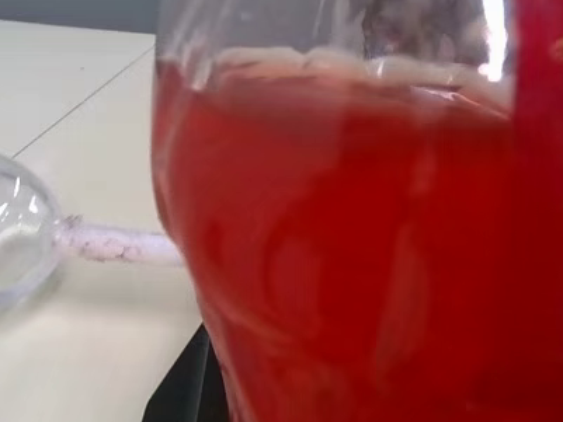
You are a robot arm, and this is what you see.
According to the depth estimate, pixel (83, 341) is 21.7 cm from the camera.
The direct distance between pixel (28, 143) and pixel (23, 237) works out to 17.2 cm.
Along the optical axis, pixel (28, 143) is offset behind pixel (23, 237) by 15.0 cm.
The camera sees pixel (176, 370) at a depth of 7.8 cm.
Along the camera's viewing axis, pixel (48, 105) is 40.4 cm out.
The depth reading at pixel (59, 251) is 20.2 cm.
